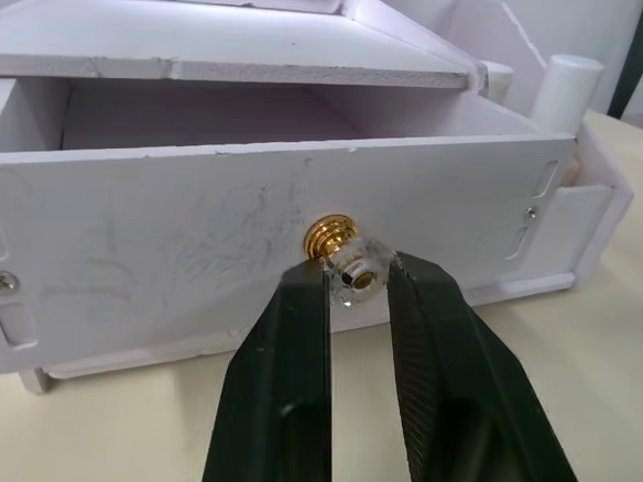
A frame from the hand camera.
[request] Estimate the distance from the camera to pixel (329,275). Report lengths in centimetres. Round it. Digits only.
[reply] 9
[request] Using depth, how far is the white-capped bottle at (565,84) from pixel (276,205), in centimetres? Round it. Digits only.
[reply] 18
[request] Pixel (276,205) is how far from the camera, in centimetres? Round it. Digits only.
[reply] 9
